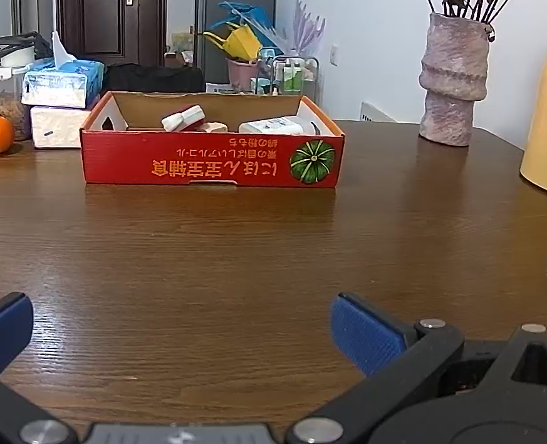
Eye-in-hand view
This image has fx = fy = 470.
From the viewpoint of this photo, pixel x=353, y=67 is 1.941 meters away.
From the viewpoint of this photo, pixel x=239, y=161 is 0.573 meters away.
From the viewpoint of this photo, pixel x=287, y=339 is 0.348 meters away.
From the viewpoint of this photo, pixel x=197, y=166 is 0.567 meters away.
From the viewpoint of this photo, pixel x=154, y=70 is 1.921 meters away.
From the viewpoint of this photo, pixel x=519, y=145 is 1.000 meters away.
